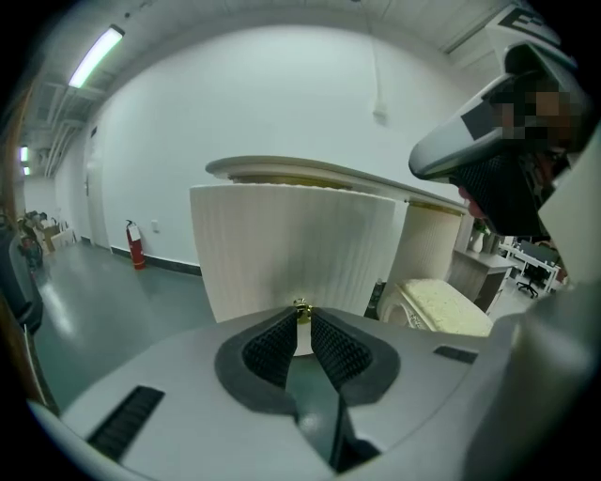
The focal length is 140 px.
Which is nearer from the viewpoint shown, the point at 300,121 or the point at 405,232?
the point at 405,232

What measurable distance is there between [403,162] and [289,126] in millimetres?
781

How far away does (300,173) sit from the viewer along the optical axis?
0.888 ft

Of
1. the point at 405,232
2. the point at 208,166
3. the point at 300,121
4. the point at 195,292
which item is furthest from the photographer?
the point at 195,292

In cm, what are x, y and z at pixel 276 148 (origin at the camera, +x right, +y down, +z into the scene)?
(-15.4, -54.4, 76.0)

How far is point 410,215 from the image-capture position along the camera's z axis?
586mm

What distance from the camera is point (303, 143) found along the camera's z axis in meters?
0.752

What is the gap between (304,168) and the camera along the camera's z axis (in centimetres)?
26.5

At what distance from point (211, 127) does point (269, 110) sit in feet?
1.302

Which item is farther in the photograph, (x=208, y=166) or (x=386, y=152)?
(x=386, y=152)

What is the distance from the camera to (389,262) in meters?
0.964

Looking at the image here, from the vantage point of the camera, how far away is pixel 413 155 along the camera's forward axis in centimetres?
7.6

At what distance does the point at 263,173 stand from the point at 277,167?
37 millimetres

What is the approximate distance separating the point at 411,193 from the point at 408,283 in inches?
12.62

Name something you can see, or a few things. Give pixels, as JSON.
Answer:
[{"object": "small brass knob", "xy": [301, 310]}]

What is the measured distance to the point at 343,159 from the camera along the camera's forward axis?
2.564ft

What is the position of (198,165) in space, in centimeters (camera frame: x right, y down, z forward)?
(-70.2, -49.9, 77.2)

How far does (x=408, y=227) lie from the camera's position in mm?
604
